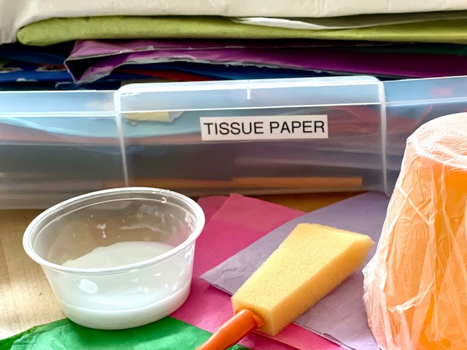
[INFO] longest side of the plastic rim of container: 80 mm
[INFO] the small clear plastic cup at column 118, row 254 - width: 72 mm
[INFO] camera-to-small clear plastic cup at column 118, row 254 distance: 496 mm
